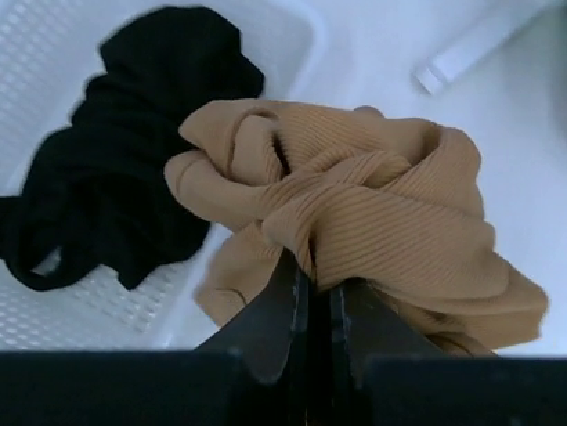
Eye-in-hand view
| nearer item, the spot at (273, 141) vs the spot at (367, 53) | spot at (273, 141) |
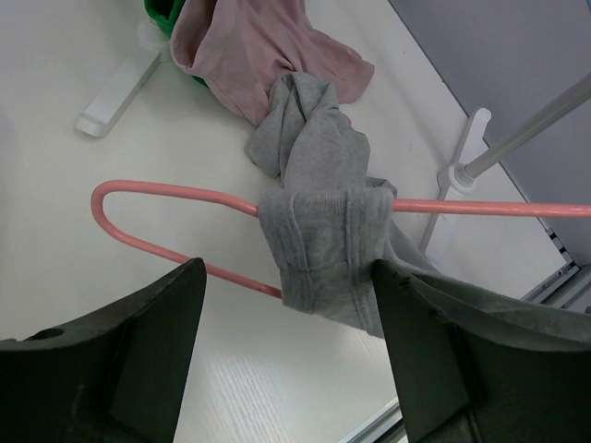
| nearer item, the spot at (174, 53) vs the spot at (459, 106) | spot at (174, 53) |
